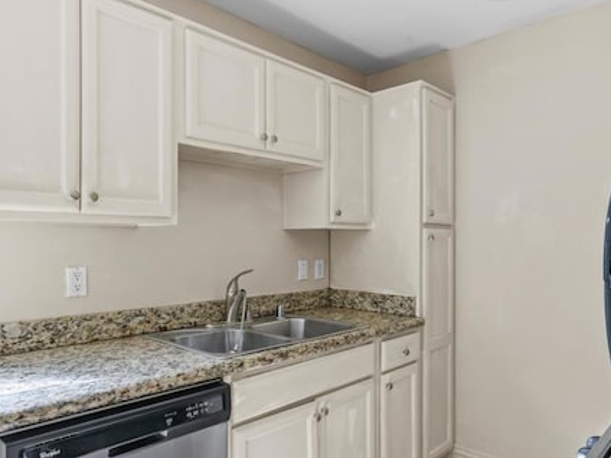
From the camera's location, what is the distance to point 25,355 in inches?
63.1

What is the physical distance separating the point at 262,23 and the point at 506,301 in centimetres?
199

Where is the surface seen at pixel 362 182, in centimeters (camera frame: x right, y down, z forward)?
(32, -26, 263)

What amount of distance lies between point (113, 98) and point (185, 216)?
70 centimetres

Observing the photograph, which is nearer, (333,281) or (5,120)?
(5,120)

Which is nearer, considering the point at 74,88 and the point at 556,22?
the point at 74,88

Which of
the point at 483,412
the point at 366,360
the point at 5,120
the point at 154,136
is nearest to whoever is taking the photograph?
the point at 5,120

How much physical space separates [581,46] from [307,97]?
138 cm

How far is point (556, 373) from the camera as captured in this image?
2.34 meters

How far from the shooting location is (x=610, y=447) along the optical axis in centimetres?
81

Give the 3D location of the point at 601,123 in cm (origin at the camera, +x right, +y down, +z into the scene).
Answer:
(143, -51, 225)

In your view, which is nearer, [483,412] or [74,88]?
[74,88]

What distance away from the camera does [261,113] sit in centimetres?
209

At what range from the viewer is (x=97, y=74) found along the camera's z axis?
159 cm

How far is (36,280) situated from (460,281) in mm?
2149

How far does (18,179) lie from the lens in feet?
4.63

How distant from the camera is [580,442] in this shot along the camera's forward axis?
2.25 meters

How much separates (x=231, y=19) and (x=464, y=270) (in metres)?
1.87

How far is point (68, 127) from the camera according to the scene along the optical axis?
1517 millimetres

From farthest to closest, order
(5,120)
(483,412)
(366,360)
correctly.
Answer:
(483,412) > (366,360) > (5,120)

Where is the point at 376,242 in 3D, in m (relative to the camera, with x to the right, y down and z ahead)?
(0.41, 0.08, 2.67)

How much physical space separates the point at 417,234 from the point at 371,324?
59 centimetres

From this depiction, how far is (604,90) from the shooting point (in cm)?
224
